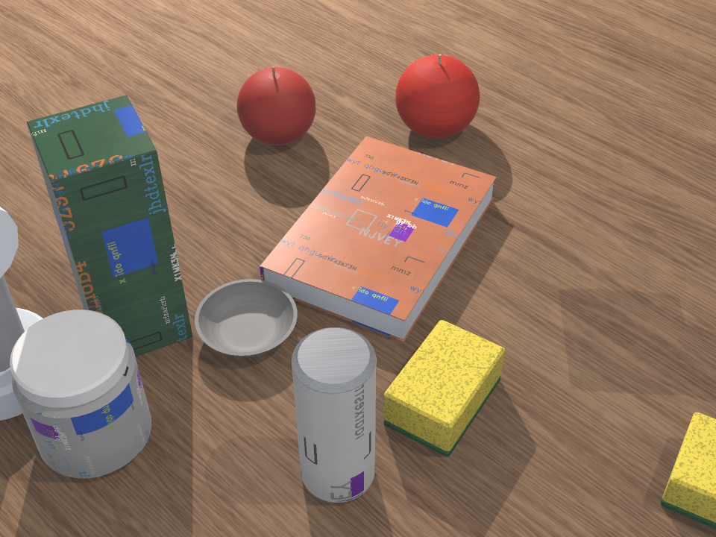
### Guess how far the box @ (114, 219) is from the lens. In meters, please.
0.685

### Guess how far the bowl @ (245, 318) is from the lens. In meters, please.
0.809

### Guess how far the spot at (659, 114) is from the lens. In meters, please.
1.006

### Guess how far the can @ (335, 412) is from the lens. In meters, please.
0.612

